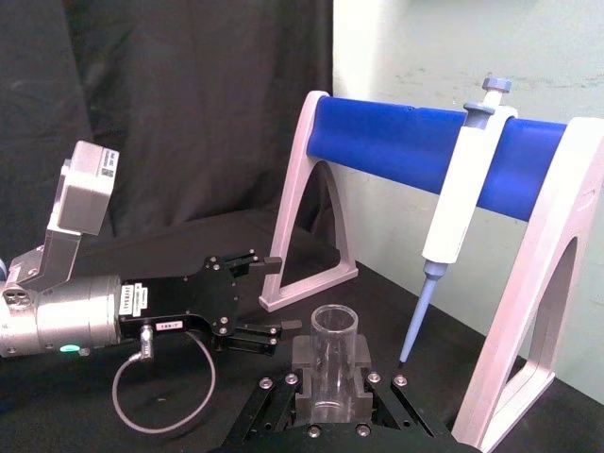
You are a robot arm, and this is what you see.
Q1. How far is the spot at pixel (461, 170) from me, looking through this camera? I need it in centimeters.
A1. Estimated at 26.6 cm.

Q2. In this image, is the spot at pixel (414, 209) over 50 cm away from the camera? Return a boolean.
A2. True

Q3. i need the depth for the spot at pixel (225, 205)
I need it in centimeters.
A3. The camera is 79.1 cm from the spot at pixel (225, 205).

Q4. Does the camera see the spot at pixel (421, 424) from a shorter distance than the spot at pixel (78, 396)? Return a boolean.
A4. True

